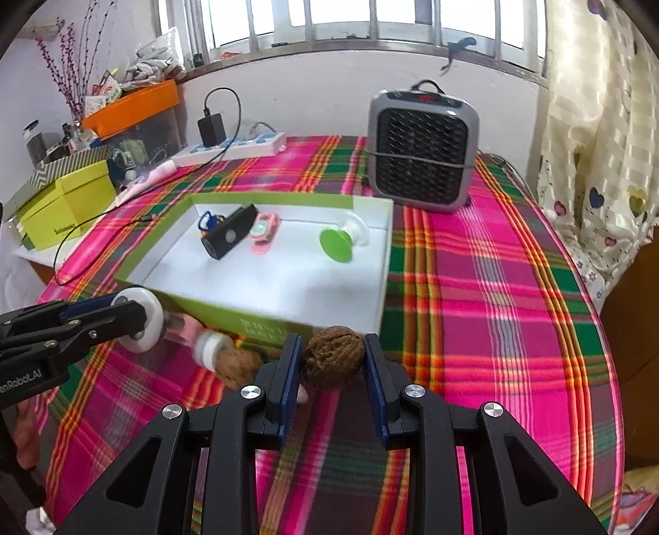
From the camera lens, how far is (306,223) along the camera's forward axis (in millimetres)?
272

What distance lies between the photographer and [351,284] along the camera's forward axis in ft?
0.693

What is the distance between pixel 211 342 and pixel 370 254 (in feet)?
0.495

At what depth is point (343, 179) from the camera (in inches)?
13.68

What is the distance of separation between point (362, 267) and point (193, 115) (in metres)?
0.670

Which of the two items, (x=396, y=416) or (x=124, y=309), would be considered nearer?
(x=396, y=416)

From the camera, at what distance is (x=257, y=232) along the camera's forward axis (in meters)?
0.234

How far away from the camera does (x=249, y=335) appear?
0.576 ft

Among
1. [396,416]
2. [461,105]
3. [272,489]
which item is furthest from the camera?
[461,105]

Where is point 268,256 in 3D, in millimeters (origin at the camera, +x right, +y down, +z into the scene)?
(-56, -10, 241)

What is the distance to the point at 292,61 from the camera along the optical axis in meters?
0.451

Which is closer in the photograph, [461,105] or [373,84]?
[461,105]

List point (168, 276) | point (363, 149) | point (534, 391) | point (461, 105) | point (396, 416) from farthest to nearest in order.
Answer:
1. point (363, 149)
2. point (168, 276)
3. point (461, 105)
4. point (534, 391)
5. point (396, 416)

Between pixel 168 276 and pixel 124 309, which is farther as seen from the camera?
pixel 168 276

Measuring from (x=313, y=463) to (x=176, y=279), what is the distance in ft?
0.674

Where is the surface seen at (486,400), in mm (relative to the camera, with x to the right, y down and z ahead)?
(103, 86, 133)

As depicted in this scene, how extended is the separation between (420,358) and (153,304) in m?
0.179

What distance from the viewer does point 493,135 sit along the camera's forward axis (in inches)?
18.32

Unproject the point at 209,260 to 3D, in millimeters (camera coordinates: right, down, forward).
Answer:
(-119, -7, 244)

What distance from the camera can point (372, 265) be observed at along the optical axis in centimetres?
22.4

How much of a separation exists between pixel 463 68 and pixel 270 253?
0.550 meters

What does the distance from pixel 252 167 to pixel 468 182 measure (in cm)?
33.2

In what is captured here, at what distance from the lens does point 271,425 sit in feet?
0.217
